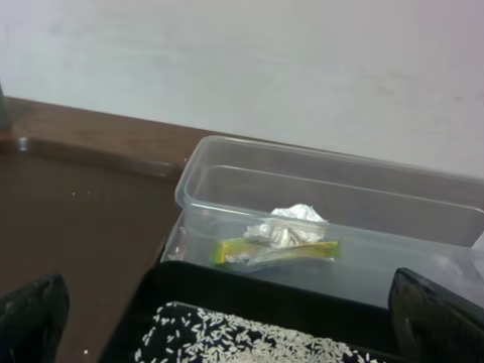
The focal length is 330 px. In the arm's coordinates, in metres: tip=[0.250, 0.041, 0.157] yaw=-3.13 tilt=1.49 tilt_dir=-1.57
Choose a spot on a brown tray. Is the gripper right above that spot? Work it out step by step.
Brown tray: at (30, 208)
Where the gripper would land: below the image
Offset right in the image ≈ -0.206 m
Offset up in the image ≈ 0.240 m
Image right, in the arm's axes = (cos(yaw), sin(yaw)) = (cos(-3.13), sin(-3.13)) = (-1.000, -0.012)
Image up, in the arm's axes = (-sin(yaw), cos(yaw)) = (0.012, -1.000)
Move = offset right × image right + offset up × image up = -0.206 × (-1.000, -0.012) + 0.240 × (0.012, -1.000) = (0.209, -0.238) m
Target = tip + move = (0.250, 0.041) + (0.209, -0.238) = (0.459, -0.197) m
Distance to move = √(0.209² + (-0.238)²) = 0.317 m
Lined up (within 0.02 m)? 0.317 ≥ 0.02, so no
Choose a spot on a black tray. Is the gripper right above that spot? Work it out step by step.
Black tray: at (333, 318)
Where the gripper would land: below the image
Offset right in the image ≈ 0.096 m
Offset up in the image ≈ 0.101 m
Image right, in the arm's axes = (cos(yaw), sin(yaw)) = (cos(-3.13), sin(-3.13)) = (-1.000, -0.012)
Image up, in the arm's axes = (-sin(yaw), cos(yaw)) = (0.012, -1.000)
Move = offset right × image right + offset up × image up = 0.096 × (-1.000, -0.012) + 0.101 × (0.012, -1.000) = (-0.095, -0.102) m
Target = tip + move = (0.250, 0.041) + (-0.095, -0.102) = (0.155, -0.061) m
Distance to move = √((-0.095)² + (-0.102)²) = 0.139 m
Lined up (within 0.02 m)? 0.139 ≥ 0.02, so no
